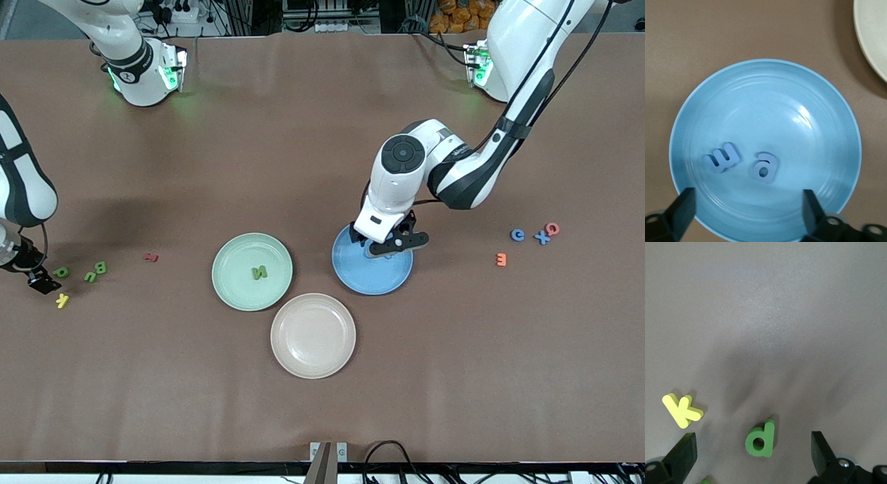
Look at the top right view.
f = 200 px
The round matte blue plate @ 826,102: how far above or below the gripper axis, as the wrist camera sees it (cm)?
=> Just 8.2 centimetres up.
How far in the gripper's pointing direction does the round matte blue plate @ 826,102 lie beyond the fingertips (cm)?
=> Something like 4.9 centimetres.
